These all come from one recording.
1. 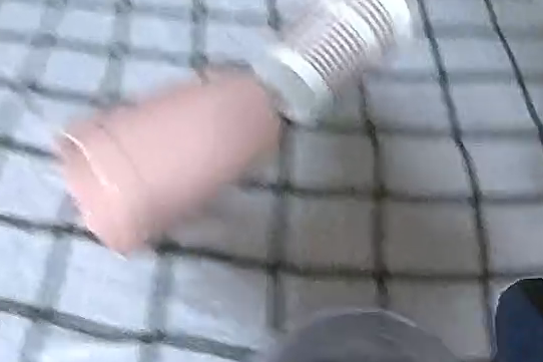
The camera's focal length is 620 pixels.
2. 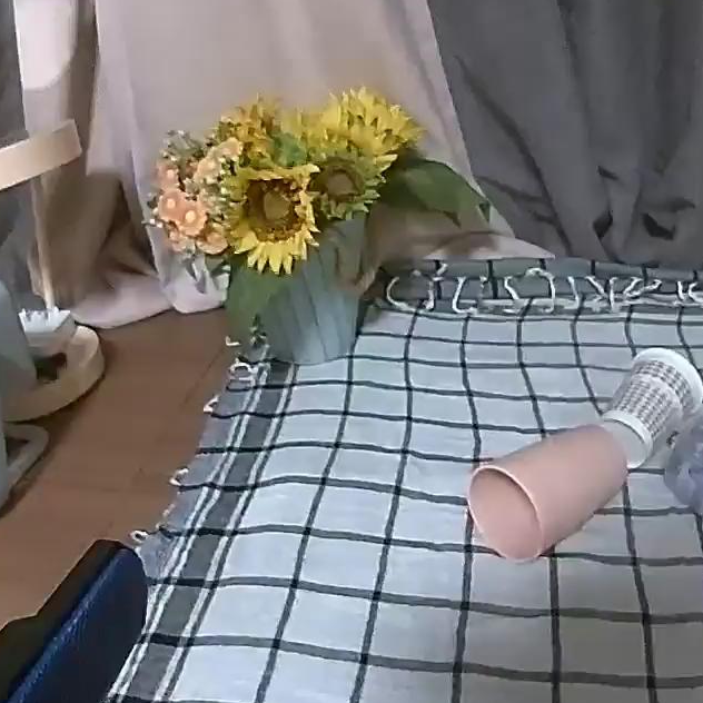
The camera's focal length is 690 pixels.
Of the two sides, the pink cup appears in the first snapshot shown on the left.
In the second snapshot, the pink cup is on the right.
